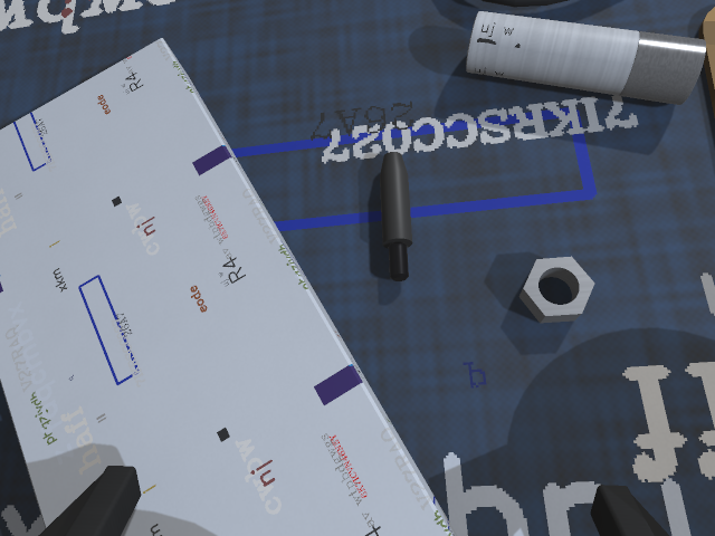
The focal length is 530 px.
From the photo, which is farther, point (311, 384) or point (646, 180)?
point (646, 180)

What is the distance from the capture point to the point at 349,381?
129 mm

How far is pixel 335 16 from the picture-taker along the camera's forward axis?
0.637 feet

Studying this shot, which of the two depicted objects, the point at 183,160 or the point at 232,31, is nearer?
the point at 183,160

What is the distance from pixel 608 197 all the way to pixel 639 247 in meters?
0.017

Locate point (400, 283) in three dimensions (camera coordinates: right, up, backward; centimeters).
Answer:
(1.3, -0.4, -15.8)

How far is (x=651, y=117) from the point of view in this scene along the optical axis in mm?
163

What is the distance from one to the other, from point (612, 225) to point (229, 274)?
0.110m

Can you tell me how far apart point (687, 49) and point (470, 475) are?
0.131m

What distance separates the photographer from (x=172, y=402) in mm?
133

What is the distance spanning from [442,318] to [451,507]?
0.050 m

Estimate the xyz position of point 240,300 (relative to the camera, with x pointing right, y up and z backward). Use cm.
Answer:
(-3.1, -0.9, -14.0)

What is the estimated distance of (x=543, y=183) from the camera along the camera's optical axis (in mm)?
161

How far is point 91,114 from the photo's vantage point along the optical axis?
0.550 ft

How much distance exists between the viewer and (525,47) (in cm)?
15.9

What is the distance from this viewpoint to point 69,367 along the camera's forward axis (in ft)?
0.461

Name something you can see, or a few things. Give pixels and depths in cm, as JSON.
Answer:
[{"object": "battery", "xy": [585, 57], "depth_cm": 15.5}, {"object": "box", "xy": [179, 329], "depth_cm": 14.0}, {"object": "plug", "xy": [396, 213], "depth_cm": 15.6}, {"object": "nut", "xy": [566, 275], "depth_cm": 14.6}]
